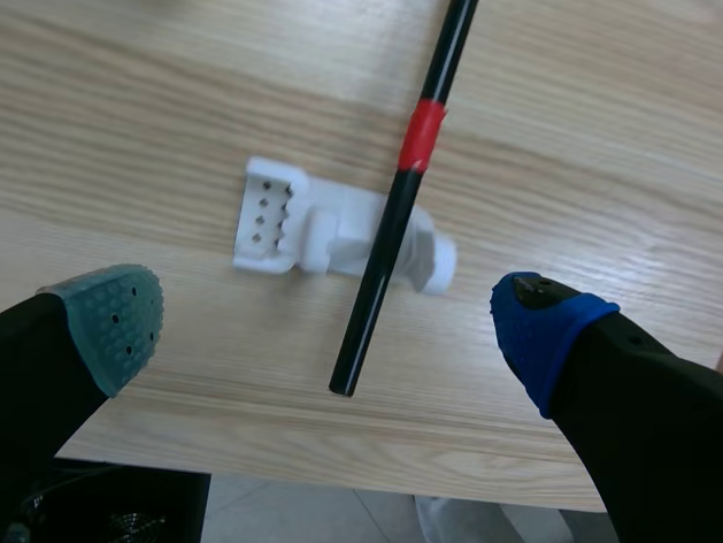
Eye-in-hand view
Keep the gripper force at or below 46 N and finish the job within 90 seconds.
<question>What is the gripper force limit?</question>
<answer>The gripper force limit is 46 N.</answer>
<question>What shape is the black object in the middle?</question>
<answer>It is a long, thin, straight rod.</answer>
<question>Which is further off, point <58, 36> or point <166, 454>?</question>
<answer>Point <166, 454></answer>
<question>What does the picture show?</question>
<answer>It shows a gripper's two fingers over a wooden surface with a black rod and a white plastic part on it.</answer>
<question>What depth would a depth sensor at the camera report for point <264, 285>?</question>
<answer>8.8 in</answer>
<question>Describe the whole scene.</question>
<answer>A black rod with a red band lies across a white plastic object on a light wood-grain surface. Two dark gripper fingers reach in from the sides, one with a teal tip and one with a blue tip. A grey tiled floor shows beyond the surface's edge at the bottom.</answer>
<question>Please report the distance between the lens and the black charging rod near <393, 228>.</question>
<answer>7.5 in</answer>
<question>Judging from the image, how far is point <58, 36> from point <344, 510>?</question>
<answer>40.4 in</answer>
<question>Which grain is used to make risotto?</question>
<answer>Short-grain rice, such as arborio</answer>
